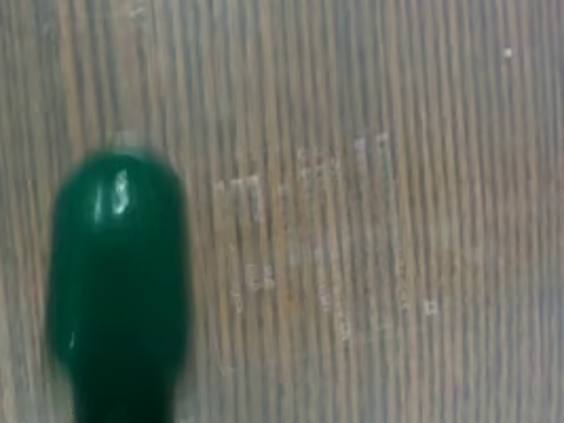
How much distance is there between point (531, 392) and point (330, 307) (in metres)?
0.04

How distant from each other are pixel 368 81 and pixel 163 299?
56 millimetres

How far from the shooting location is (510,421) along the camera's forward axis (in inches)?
5.97

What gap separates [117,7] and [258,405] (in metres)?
0.08

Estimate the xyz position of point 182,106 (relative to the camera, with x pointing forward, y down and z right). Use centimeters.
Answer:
(12.9, -2.0, -1.9)

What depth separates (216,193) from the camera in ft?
0.43

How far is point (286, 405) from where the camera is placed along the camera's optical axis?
14.0 cm

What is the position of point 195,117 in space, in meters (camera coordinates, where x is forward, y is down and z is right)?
(0.130, -0.018, -0.017)

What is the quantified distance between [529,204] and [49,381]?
0.326ft

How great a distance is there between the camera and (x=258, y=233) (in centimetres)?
13.5

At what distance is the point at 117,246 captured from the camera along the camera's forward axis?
122 mm

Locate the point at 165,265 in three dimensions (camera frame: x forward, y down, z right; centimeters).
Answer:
(12.7, 1.0, -2.2)

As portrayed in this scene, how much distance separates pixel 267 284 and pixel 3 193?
0.05 meters

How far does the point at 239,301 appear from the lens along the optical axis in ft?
0.45

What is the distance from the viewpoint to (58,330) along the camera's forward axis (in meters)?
0.12

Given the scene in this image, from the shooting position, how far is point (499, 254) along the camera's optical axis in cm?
14.7

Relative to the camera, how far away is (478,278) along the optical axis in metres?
0.15

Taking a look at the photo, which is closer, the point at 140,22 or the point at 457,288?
the point at 140,22
